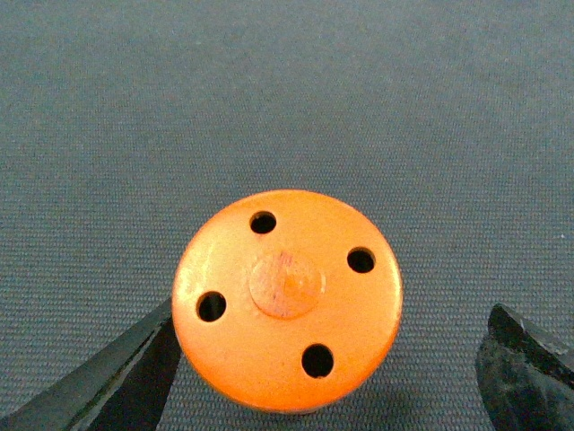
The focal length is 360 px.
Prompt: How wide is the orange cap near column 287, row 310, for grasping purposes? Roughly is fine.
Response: About 0.05 metres

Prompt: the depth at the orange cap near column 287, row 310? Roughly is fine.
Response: About 0.07 metres

